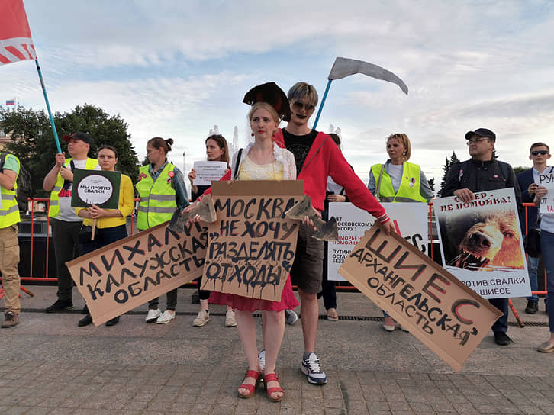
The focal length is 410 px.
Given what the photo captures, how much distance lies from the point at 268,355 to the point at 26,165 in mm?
42908

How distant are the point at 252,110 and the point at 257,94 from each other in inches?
5.5

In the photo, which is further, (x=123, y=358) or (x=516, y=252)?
(x=516, y=252)

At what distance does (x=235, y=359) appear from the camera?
354cm

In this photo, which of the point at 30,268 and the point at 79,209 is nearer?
the point at 79,209

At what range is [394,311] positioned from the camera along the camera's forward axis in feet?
9.93

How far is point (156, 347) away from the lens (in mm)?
3873

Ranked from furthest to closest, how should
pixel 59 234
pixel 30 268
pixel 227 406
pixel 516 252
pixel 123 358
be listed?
pixel 30 268
pixel 59 234
pixel 516 252
pixel 123 358
pixel 227 406

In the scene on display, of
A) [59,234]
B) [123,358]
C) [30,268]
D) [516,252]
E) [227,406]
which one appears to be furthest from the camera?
[30,268]

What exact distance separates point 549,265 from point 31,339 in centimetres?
519

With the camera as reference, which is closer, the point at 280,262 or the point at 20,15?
the point at 280,262

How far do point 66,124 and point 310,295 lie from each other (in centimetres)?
3919

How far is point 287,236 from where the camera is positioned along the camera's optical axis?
9.04ft

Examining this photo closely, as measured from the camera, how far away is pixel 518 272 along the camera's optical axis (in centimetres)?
420

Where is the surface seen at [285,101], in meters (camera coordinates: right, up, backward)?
(0.06, 0.78, -2.96)

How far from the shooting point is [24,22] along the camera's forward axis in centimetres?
454

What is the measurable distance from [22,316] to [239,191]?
3.72 meters

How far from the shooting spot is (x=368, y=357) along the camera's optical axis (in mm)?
3670

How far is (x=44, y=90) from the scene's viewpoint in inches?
189

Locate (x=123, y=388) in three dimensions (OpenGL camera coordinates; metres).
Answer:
(-1.12, -1.32, -2.96)

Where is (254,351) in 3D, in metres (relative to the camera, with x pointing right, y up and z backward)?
(-0.16, -1.05, -2.95)

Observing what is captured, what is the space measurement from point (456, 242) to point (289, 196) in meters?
2.49

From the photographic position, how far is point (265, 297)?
2.69 meters
